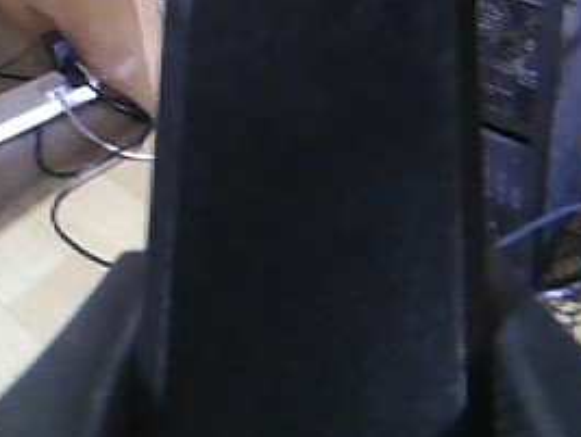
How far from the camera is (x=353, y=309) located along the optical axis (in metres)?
0.098

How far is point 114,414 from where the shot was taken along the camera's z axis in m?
0.087

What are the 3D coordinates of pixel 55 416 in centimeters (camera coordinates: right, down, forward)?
(-1.8, 1.5, 8.5)

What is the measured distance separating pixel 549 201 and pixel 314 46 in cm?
129.8

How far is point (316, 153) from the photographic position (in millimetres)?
102

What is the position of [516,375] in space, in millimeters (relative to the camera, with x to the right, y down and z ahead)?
(19, 13, 91)

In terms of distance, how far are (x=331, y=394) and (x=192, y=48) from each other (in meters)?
0.035

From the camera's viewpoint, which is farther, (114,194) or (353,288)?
(114,194)

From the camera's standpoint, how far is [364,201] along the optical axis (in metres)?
0.101

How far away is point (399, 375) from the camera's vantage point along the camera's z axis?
97 mm

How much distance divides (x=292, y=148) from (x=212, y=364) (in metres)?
0.021

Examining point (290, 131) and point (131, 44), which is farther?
point (131, 44)

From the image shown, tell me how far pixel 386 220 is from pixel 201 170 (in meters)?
0.018

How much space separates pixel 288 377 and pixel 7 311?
4.830ft

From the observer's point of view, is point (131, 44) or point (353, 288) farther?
point (131, 44)

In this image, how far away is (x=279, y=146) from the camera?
4.01 inches

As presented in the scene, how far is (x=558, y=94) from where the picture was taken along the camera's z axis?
123.5cm

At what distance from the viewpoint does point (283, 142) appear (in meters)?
0.102

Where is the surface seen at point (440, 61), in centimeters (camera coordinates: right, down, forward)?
(1.5, -1.5, 10.4)

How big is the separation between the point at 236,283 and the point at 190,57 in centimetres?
2.2

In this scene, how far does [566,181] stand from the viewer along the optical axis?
1.397 metres
